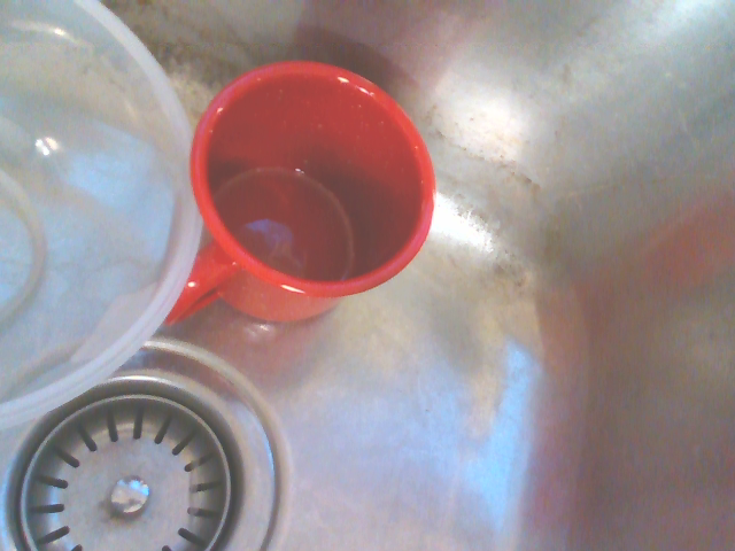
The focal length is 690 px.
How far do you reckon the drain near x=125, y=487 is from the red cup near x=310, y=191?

5.5 inches.

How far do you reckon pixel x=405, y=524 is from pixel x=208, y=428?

3.5 inches.

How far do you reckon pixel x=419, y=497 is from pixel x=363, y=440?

1.3 inches.

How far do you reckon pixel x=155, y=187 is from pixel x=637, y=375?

7.9 inches.

